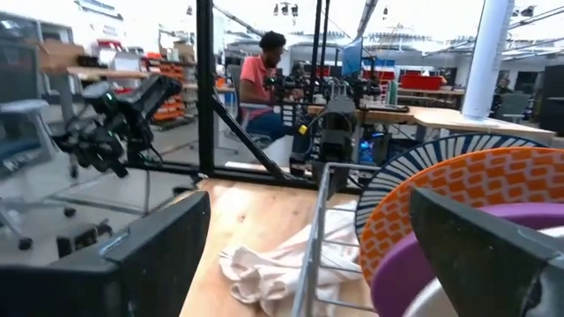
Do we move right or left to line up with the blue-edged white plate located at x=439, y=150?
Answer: right
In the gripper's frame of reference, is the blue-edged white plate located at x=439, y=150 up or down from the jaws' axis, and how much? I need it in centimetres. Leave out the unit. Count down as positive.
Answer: 2.9
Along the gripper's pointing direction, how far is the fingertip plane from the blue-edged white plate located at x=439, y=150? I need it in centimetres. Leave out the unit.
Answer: 15.2
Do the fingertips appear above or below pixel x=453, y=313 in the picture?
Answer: above
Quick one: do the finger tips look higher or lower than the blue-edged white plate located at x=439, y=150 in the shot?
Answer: lower
